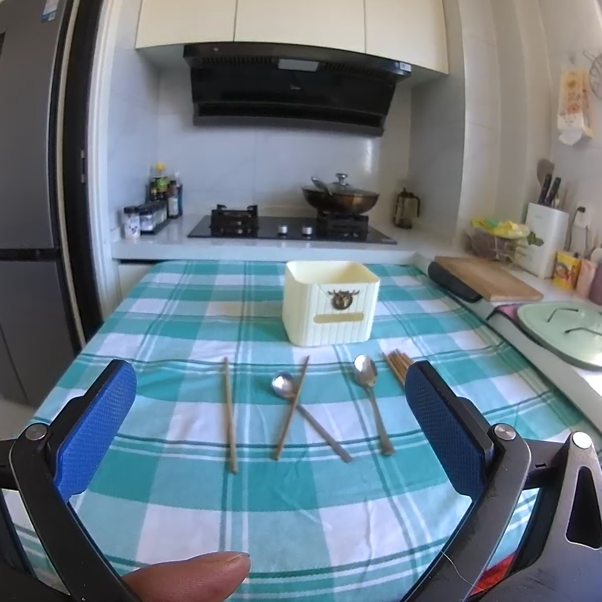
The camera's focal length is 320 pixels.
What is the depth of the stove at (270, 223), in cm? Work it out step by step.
Actual size ≈ 69.5 cm
Endpoints: (200, 221), (370, 226)
Size in the image = sqrt((370 - 200)^2 + (226 - 221)^2) = 170 px
Depth = focal length * actual size / size in the image = 320 * 69.5 / 170 = 130.8 cm
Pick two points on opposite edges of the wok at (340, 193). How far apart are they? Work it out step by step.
Actual size ≈ 30.2 cm
Endpoints: (302, 188), (378, 198)
Size in the image = sqrt((378 - 302)^2 + (198 - 188)^2) = 77 px
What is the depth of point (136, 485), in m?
0.270
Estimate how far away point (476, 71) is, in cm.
87.5
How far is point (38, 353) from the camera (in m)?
1.021
